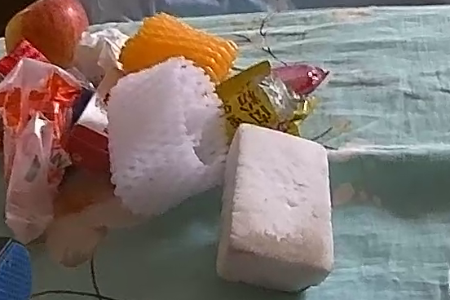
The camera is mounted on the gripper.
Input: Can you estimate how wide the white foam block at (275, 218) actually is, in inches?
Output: Maybe 2.0 inches.
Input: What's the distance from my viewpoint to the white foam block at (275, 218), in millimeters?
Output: 216 millimeters, roughly.
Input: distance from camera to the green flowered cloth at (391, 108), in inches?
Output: It's roughly 13.1 inches from the lens.
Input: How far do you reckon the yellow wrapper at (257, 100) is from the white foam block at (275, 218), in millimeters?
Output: The distance is about 85 millimeters.
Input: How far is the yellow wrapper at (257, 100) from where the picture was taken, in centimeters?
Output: The camera is 28.4 centimeters from the yellow wrapper at (257, 100).
